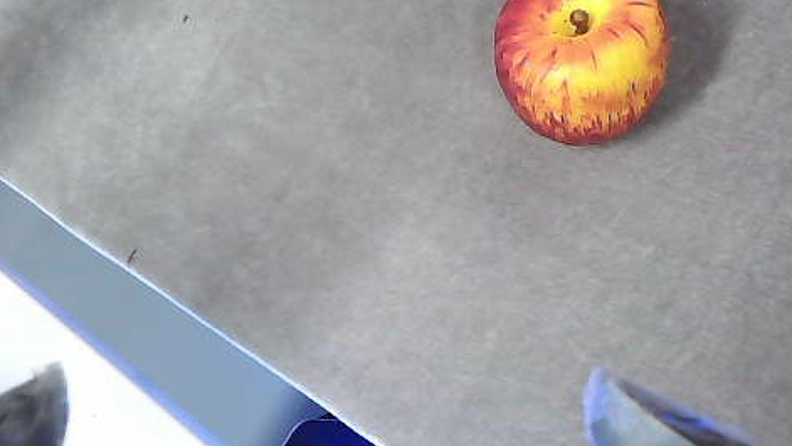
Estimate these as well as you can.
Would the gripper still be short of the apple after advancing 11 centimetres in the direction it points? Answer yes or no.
Yes.
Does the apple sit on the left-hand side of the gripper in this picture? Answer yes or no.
No.
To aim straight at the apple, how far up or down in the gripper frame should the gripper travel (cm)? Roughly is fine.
Roughly 4 centimetres up.
